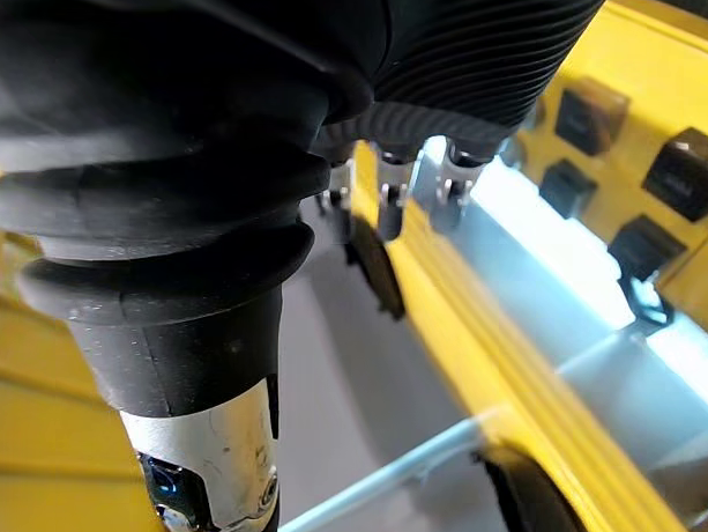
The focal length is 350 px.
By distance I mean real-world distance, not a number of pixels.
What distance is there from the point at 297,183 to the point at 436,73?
0.04 meters

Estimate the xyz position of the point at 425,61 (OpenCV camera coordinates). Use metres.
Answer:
(0.016, -0.045, 0.079)

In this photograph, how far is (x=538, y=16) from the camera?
72 mm

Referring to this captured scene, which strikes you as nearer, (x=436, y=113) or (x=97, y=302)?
(x=97, y=302)

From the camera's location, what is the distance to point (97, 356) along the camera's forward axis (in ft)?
0.24

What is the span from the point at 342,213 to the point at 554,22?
4.71 inches

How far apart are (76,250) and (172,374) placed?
1.27 inches

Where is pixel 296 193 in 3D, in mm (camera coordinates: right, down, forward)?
(-11, -14, 67)

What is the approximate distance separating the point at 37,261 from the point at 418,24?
0.09 meters

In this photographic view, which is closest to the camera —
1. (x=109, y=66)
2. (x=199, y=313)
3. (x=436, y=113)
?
(x=109, y=66)

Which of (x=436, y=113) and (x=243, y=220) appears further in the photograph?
(x=436, y=113)

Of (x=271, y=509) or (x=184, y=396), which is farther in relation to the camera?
(x=271, y=509)

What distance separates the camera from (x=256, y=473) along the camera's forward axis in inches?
3.80

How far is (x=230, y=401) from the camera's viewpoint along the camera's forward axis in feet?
0.28

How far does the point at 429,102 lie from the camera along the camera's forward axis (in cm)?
9.4

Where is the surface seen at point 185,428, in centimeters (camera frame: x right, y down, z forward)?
(-4.1, 4.0, 8.3)

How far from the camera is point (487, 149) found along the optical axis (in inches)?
5.10

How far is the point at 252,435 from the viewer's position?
93 millimetres

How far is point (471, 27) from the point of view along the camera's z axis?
71 millimetres

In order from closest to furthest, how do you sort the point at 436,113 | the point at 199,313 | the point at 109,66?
1. the point at 109,66
2. the point at 199,313
3. the point at 436,113

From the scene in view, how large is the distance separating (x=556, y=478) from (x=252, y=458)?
0.447 feet

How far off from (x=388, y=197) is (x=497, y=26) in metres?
0.11

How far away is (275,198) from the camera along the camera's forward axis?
63 millimetres
